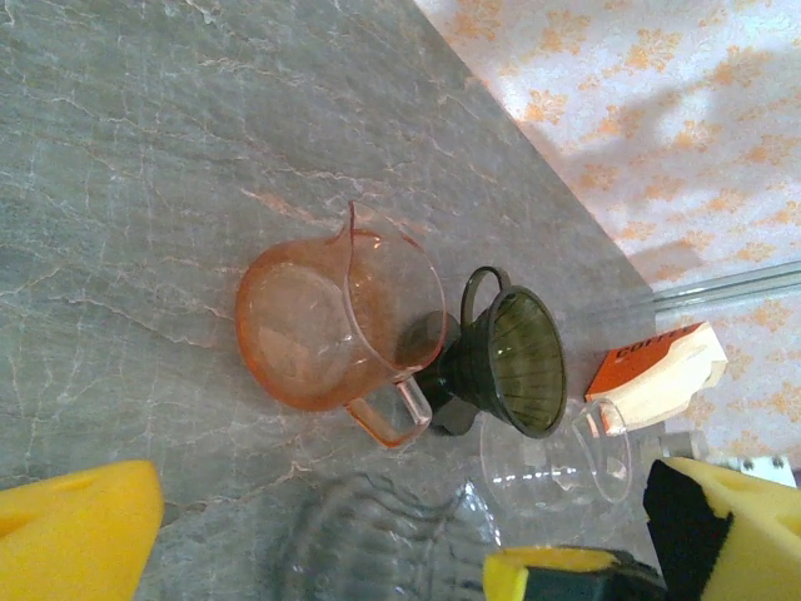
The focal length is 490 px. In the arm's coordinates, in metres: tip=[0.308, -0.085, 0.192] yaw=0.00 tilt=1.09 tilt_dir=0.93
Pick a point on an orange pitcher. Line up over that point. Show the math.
Orange pitcher: at (357, 337)
Where the gripper would land: (89, 480)
Offset right in the picture: about 0.076 m
Offset up in the picture: about 0.062 m
Picture right, in the arm's axes = (cos(yaw), sin(yaw)) = (cos(0.00), sin(0.00)) = (1.000, 0.000)
Picture up, in the arm's axes = (-sin(yaw), cos(yaw)) = (0.000, 1.000)
Move = offset right * picture right + offset up * picture up = 0.076 * (1.000, 0.000) + 0.062 * (0.000, 1.000) = (0.076, 0.062) m
Goal = tip + move = (0.308, -0.085) + (0.076, 0.062) = (0.384, -0.023) m
Length of the move = sqrt(0.076^2 + 0.062^2) = 0.098 m
Lined up before the move (within 0.02 m)? 0.098 >= 0.02, so no
